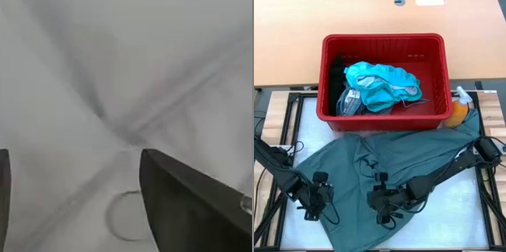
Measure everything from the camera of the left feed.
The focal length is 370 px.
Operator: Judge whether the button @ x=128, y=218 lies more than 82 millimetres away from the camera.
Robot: yes
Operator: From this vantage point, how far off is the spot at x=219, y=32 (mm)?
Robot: The spot at x=219, y=32 sits about 166 millimetres away.
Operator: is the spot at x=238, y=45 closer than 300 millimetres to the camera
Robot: yes
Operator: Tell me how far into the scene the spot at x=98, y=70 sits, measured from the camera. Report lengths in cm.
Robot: I'd estimate 15.4 centimetres.
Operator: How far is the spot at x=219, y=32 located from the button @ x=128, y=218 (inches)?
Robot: It's about 3.4 inches.
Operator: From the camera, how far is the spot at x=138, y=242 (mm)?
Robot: Approximately 167 millimetres.
